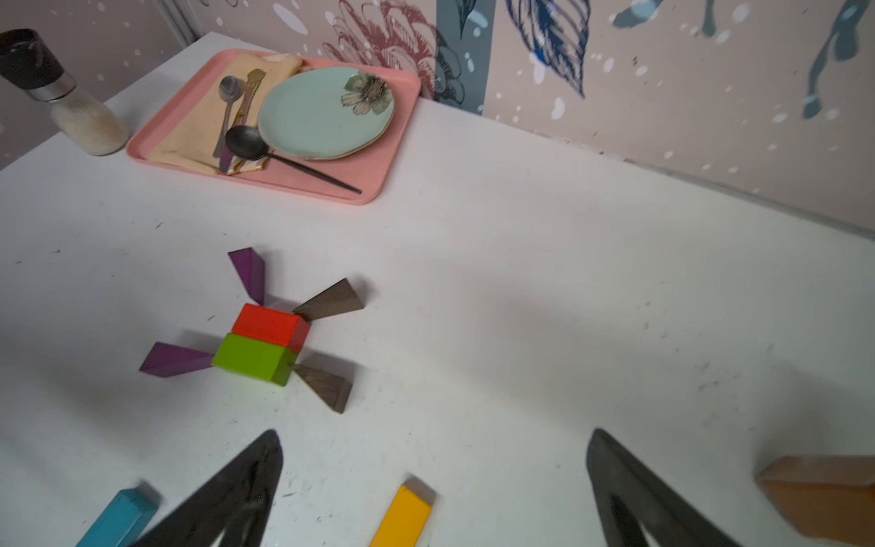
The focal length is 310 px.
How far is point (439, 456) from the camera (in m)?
0.27
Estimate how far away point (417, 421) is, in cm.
28.1
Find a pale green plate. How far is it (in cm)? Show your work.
Location: (308, 126)
Opposite edges: (259, 113), (392, 113)
Apparent size = 392 - 259 = 133 px
True size ≈ 19.5 cm
Distance = focal length · true size / apparent size = 310 · 19.5 / 133 = 45.5 cm
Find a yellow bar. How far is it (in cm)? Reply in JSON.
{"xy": [408, 513], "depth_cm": 23.7}
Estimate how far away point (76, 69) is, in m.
0.52
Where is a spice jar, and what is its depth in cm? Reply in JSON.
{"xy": [92, 124], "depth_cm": 41.8}
